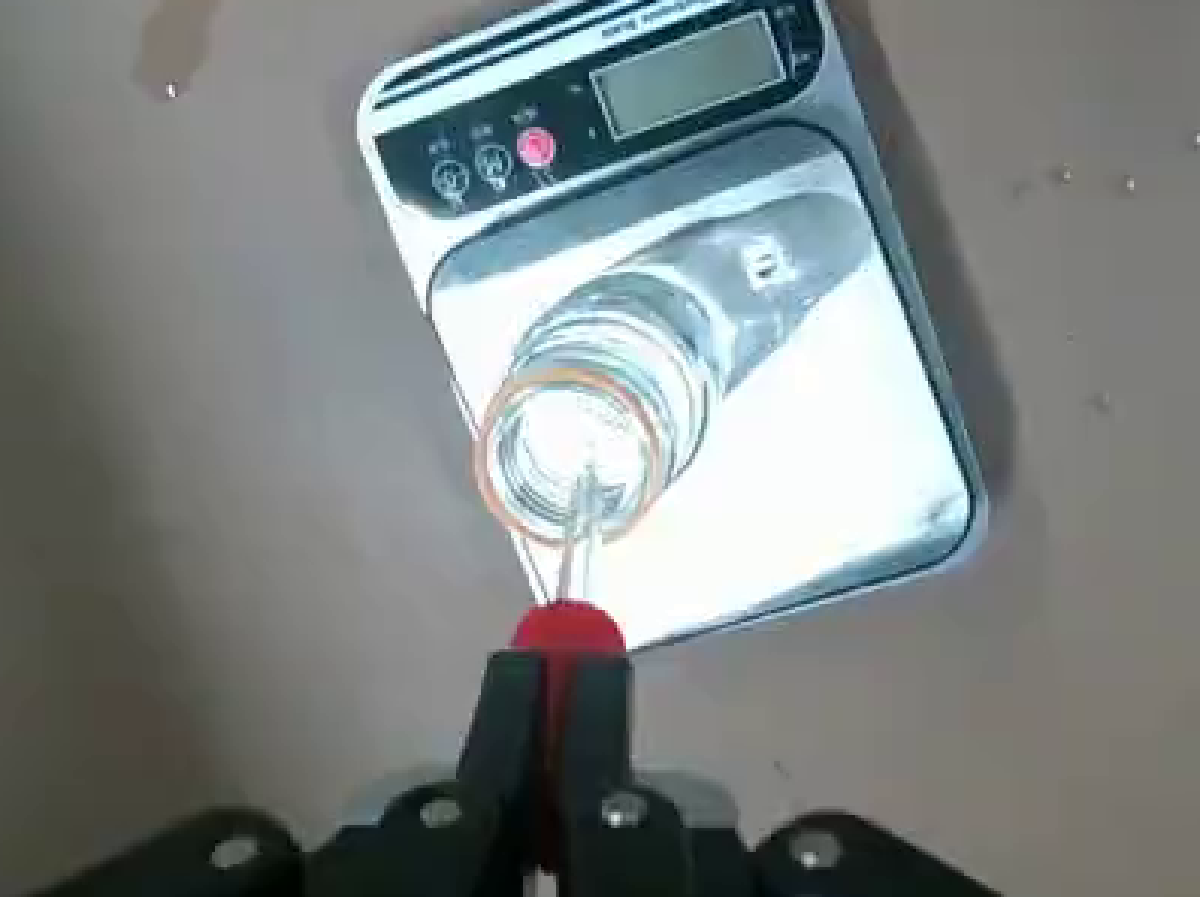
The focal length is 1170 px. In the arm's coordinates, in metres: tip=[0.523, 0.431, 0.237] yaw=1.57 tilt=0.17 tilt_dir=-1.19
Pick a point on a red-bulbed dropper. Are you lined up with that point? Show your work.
Red-bulbed dropper: pixel (566, 629)
Going straight down, the gripper lands at: (671, 452)
Error right in the picture ≈ -0.001 m
Error up in the picture ≈ 0.008 m (as if seen from straight overhead; perspective puts the point's pixel below the landing spot)
Picture right, in the arm's axes = (cos(yaw), sin(yaw)) = (cos(1.57), sin(1.57)) = (0.001, 1.000)
Picture up, in the arm's axes = (-sin(yaw), cos(yaw)) = (-1.000, 0.001)
Move = error right × picture right + error up × picture up = -0.001 × (0.001, 1.000) + 0.008 × (-1.000, 0.001) = (-0.008, -0.001) m
Goal = tip + move = (0.523, 0.431) + (-0.008, -0.001) = (0.515, 0.430) m
Length of the move = √((-0.008)² + (-0.001)²) = 0.008 m
Lined up (within 0.02 m)? 0.008 < 0.02, so yes
